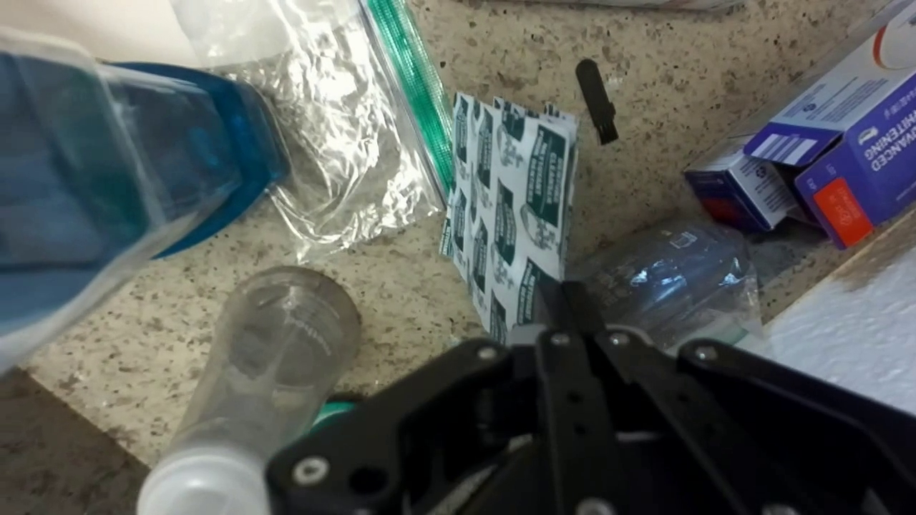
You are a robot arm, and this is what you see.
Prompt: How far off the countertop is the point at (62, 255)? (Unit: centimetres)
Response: 18.6

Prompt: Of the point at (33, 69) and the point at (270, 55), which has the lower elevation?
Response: point at (270, 55)

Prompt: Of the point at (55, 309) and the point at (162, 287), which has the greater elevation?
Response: point at (55, 309)

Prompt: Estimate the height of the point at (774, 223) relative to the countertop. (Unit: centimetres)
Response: 5.2

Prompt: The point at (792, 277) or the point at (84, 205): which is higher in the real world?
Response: point at (84, 205)

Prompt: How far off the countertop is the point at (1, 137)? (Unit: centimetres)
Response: 19.0

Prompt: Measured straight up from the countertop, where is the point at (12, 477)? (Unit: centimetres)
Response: 5.7

